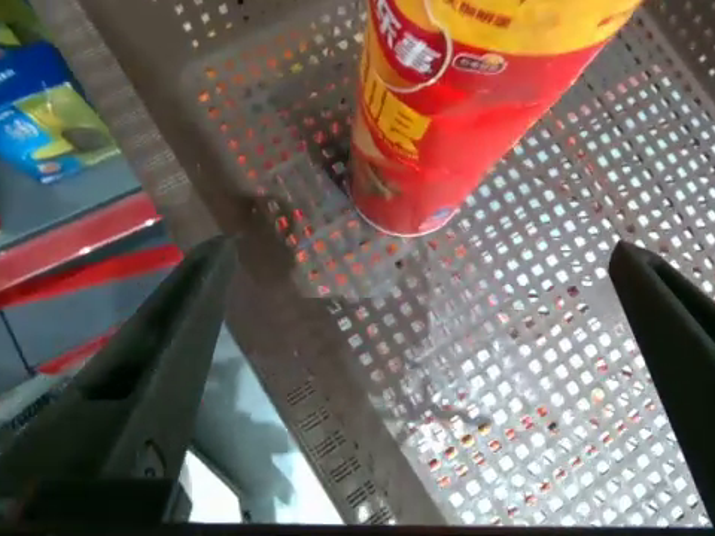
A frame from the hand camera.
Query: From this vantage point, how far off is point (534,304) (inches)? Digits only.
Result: 11.1
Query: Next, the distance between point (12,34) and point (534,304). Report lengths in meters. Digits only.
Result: 0.529
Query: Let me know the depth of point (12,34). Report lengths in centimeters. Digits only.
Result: 47.9
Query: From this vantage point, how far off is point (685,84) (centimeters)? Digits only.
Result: 30.2
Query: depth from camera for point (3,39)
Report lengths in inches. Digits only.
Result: 19.0
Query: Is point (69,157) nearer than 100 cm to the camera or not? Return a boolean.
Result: true
